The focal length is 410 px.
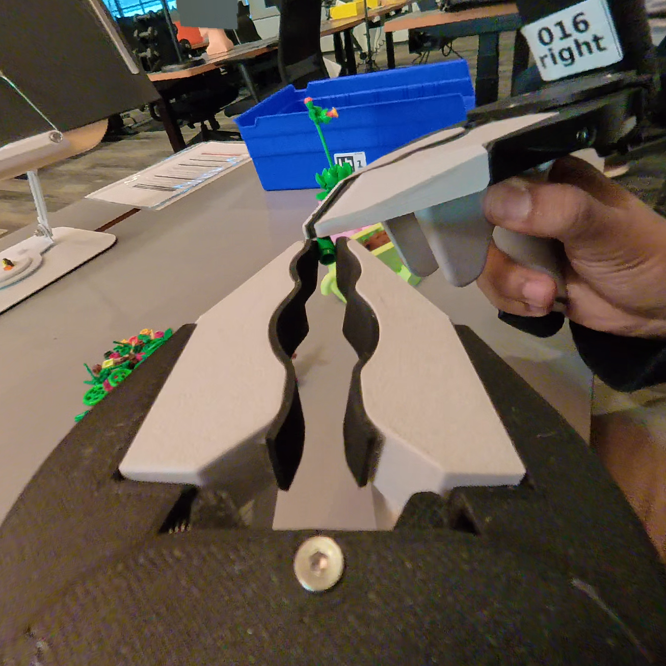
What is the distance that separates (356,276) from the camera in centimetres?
11.3

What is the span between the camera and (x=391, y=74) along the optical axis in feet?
1.886

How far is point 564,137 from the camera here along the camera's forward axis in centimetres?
13.7

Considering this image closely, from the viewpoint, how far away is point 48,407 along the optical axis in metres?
0.305

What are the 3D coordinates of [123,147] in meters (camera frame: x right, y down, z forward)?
(-2.156, -1.938, 3.949)

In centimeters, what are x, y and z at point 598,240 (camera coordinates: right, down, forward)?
(10.9, -4.0, 16.6)

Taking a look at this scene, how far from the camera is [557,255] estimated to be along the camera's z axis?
19.1cm

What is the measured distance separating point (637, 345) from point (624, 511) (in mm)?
206

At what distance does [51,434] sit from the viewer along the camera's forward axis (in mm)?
286

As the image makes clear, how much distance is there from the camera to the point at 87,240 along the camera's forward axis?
0.520 meters

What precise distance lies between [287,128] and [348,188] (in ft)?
1.305

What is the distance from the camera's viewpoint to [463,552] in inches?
2.19

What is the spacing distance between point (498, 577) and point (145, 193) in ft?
2.355

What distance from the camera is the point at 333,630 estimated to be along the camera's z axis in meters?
0.049

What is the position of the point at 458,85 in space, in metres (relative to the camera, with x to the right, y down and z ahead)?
(0.182, -0.363, 0.555)

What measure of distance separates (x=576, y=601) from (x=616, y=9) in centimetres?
21.9
